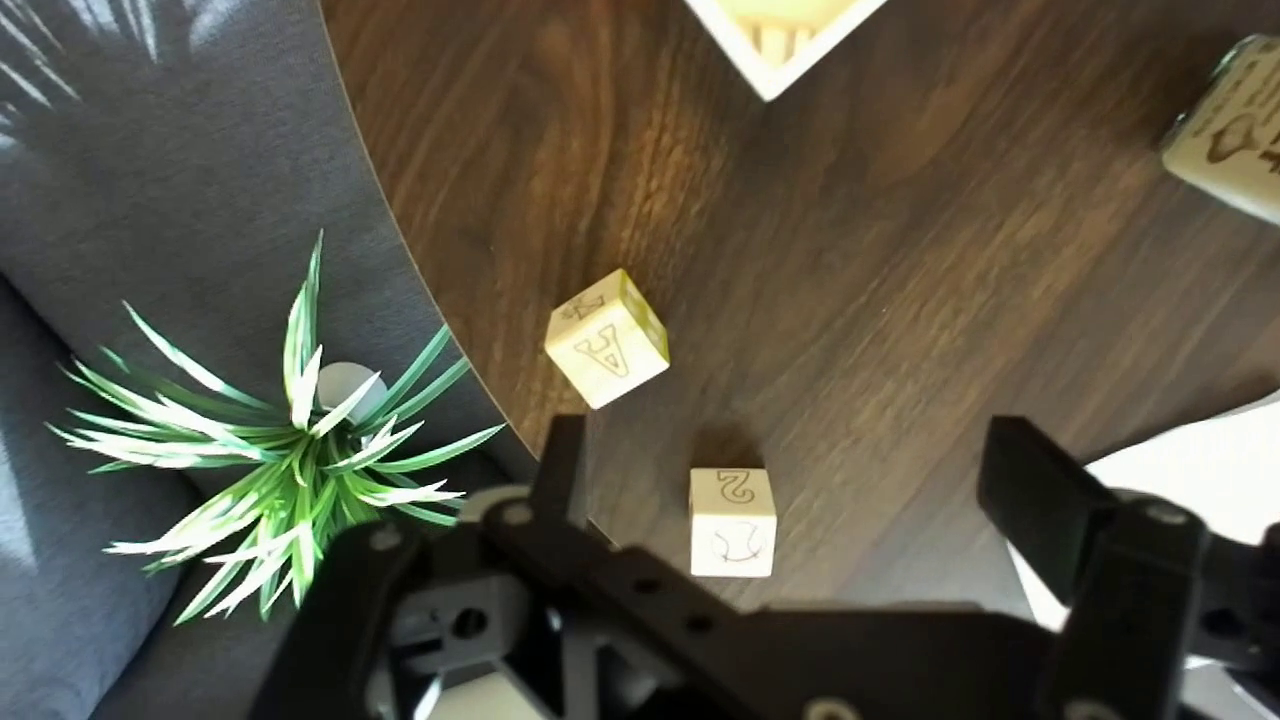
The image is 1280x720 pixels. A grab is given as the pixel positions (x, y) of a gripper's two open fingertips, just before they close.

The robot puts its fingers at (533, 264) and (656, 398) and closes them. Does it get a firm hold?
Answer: Yes

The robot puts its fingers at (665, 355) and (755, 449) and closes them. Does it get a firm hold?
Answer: No

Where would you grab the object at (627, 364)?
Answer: [[548, 362], [673, 287]]

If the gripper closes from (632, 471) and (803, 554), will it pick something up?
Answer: Yes

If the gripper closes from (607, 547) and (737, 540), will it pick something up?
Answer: No

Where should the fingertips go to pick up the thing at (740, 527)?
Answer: [[663, 506], [791, 505]]

